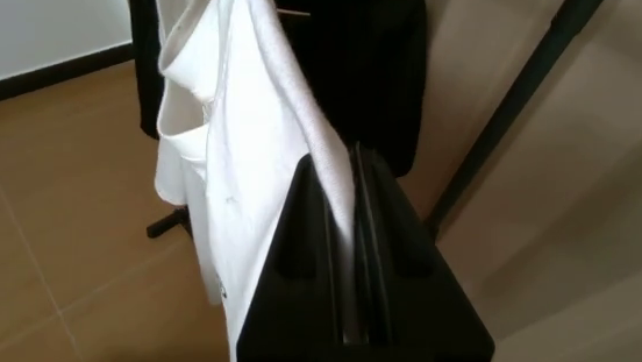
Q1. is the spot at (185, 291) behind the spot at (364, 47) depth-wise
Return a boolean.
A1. true

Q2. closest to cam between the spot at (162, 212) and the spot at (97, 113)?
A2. spot at (162, 212)

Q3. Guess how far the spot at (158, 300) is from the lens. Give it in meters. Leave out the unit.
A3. 1.21

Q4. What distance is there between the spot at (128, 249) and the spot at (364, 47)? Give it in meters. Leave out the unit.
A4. 1.13

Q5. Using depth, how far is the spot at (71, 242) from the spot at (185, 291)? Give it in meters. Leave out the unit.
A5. 0.46

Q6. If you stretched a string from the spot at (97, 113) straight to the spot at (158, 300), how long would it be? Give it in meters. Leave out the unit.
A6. 0.95

